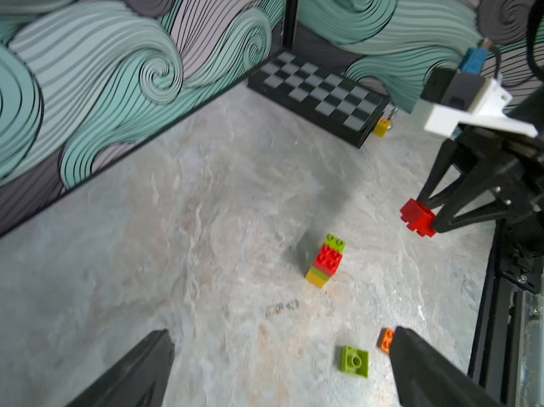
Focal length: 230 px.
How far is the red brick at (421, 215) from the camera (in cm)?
25.6
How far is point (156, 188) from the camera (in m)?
0.459
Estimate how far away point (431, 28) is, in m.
0.581
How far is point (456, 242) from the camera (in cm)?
45.7
